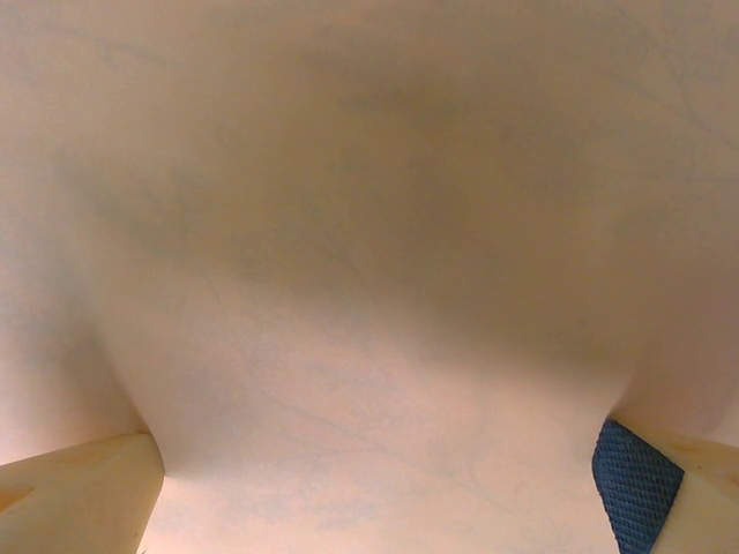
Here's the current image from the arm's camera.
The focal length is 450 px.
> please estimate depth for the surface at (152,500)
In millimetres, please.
It's roughly 92 millimetres from the lens.
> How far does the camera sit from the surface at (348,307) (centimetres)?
Somewhere near 7.5 centimetres.
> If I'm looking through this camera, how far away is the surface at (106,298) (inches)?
2.9 inches, roughly.
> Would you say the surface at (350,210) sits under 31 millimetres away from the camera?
No
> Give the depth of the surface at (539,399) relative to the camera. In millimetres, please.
It's about 86 millimetres away.
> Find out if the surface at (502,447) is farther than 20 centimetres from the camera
No
